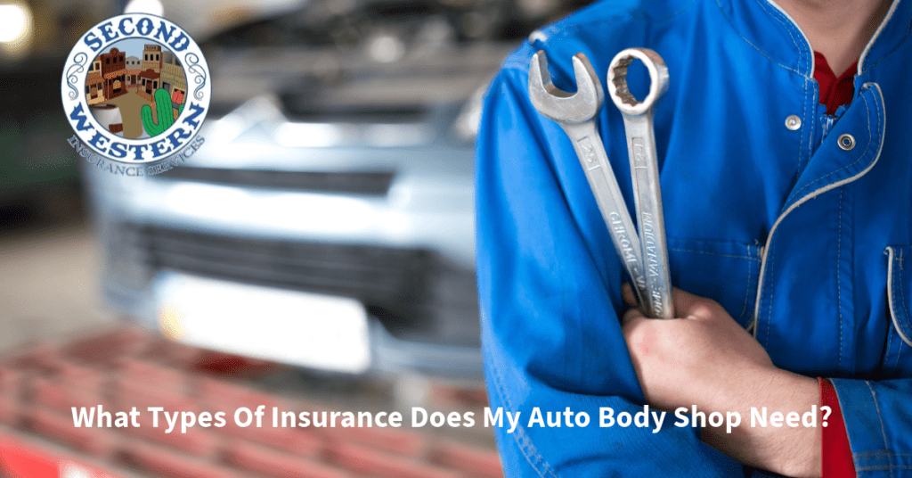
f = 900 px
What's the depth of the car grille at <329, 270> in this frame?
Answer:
2.24 meters
